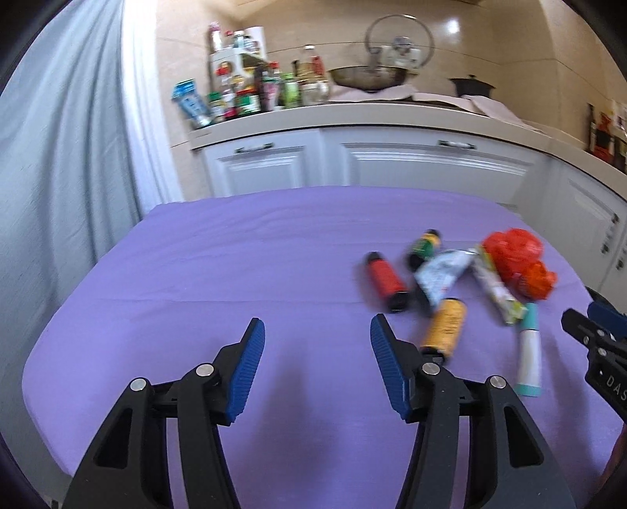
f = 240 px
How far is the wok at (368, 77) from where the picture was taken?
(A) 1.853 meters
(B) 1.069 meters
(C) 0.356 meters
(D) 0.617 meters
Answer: (D) 0.617 meters
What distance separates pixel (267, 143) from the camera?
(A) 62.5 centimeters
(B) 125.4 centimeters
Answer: (A) 62.5 centimeters
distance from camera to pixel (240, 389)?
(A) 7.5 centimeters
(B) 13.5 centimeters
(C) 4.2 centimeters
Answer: (A) 7.5 centimeters
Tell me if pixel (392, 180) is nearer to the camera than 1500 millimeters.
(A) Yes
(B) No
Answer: (A) Yes
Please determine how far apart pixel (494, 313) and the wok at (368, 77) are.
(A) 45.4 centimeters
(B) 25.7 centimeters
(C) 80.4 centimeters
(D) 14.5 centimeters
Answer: (C) 80.4 centimeters
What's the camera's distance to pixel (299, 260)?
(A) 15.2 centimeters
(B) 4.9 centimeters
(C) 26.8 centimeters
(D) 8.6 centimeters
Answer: (C) 26.8 centimeters
